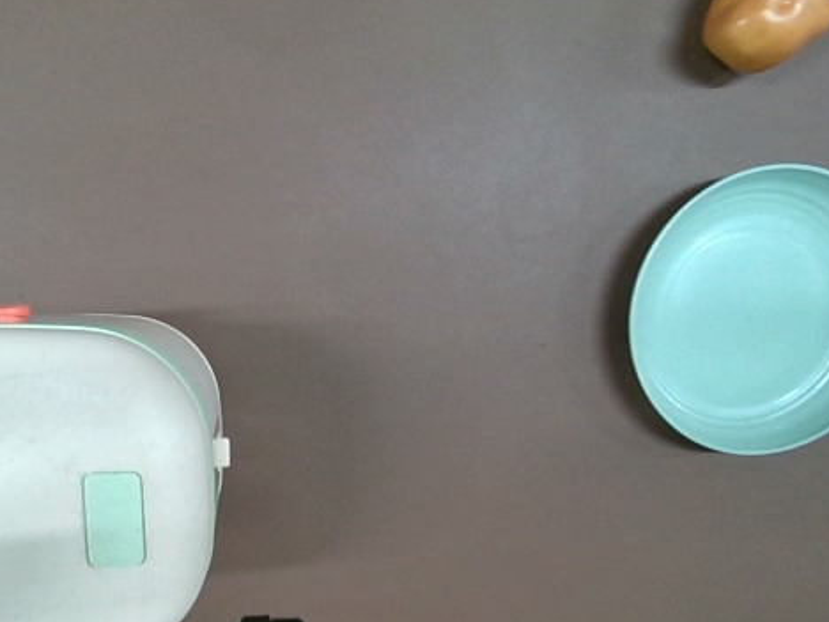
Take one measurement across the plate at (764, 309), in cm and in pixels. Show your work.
Physical size ≈ 19.8 cm
Edge pixels: (753, 169), (753, 454)
Size in the image = 454 - 169 = 285 px
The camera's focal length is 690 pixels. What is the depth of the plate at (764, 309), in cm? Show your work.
Depth = focal length · physical size / size in the image = 690 · 19.8 / 285 = 47.9 cm
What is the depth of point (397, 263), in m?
0.47
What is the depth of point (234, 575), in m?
0.50
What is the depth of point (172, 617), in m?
0.32
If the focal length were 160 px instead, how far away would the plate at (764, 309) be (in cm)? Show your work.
Depth = focal length · physical size / size in the image = 160 · 19.8 / 285 = 11.1 cm
